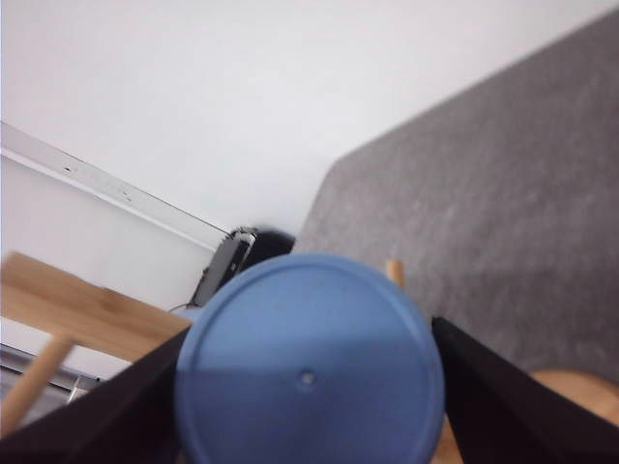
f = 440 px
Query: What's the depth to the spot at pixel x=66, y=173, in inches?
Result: Its depth is about 76.7 inches.
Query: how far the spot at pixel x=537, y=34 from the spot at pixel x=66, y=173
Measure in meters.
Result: Around 1.980 meters, point to point.
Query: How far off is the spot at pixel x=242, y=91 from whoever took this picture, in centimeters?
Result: 94.2 centimeters from the camera.
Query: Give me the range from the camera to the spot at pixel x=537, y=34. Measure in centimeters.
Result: Close to 52.9 centimeters.
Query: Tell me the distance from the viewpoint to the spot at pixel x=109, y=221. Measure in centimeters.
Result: About 211.5 centimeters.
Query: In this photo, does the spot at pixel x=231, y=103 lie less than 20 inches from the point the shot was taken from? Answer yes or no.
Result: No
